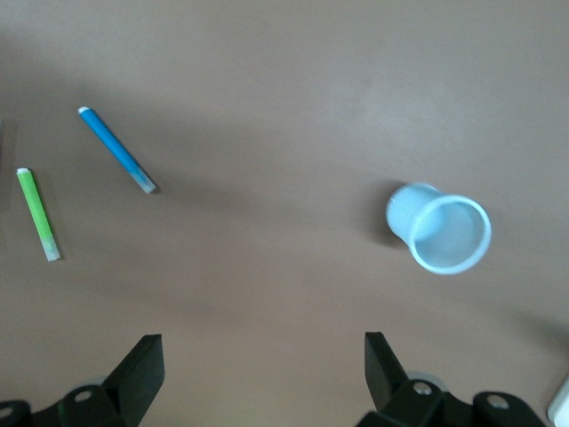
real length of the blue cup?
Roughly 5.0 inches.
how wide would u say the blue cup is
It measures about 3.4 inches.
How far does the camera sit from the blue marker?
Around 17.4 inches.
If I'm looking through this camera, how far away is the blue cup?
Close to 18.3 inches.
